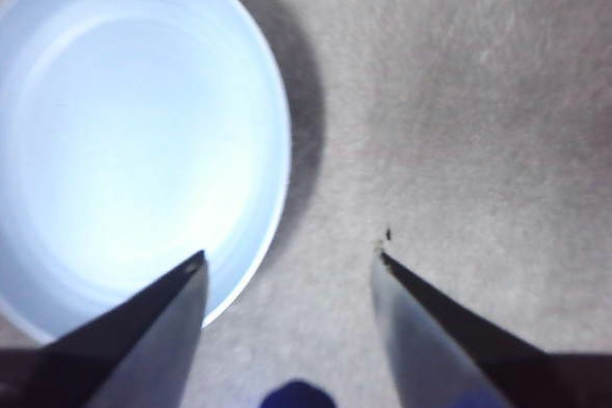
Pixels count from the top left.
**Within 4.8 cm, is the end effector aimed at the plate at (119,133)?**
No.

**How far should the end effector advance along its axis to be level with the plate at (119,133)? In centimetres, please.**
Around 15 cm to go.

